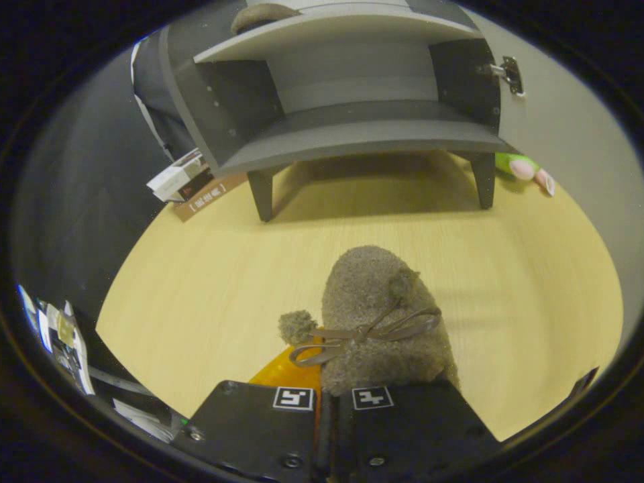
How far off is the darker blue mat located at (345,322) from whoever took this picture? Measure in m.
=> no darker blue mat in view
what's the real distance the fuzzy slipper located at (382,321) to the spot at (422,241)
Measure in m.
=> 0.171
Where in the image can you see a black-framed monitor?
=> can't see any black-framed monitor
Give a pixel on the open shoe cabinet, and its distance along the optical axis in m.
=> (357,134), 0.216 m
